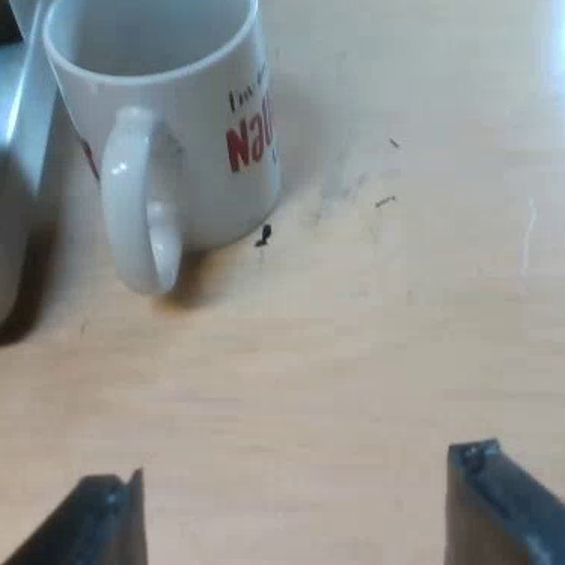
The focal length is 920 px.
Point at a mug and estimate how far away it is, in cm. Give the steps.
Position in the image: (152, 36)
Endpoints: (82, 143), (268, 83)
Apparent span = sqrt((268 - 82)^2 + (143 - 83)^2) = 195 px
Actual span: about 7.6 cm
Distance from the camera = focal length * actual span / apparent span = 920 * 7.6 / 195 = 35.9 cm
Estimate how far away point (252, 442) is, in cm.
33.9
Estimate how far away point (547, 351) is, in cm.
35.0
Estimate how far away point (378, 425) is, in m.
0.338
